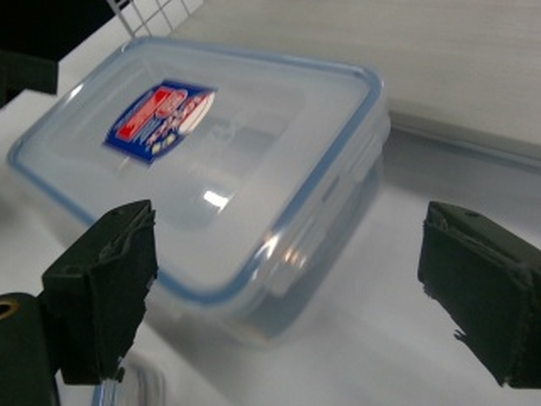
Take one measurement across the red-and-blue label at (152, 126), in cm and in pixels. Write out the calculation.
True size ~ 4.8 cm
Opposite edges: (127, 152), (194, 85)
Apparent size = sqrt((194 - 127)**2 + (152 - 85)**2) = 95 px
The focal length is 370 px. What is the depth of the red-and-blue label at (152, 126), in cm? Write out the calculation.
Distance from the camera = focal length * true size / apparent size = 370 * 4.8 / 95 = 18.7 cm
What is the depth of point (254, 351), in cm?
17.2
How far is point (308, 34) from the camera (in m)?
0.278
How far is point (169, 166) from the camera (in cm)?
15.8
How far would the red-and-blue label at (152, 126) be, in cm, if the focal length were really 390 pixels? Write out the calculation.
Distance from the camera = focal length * true size / apparent size = 390 * 4.8 / 95 = 19.7 cm
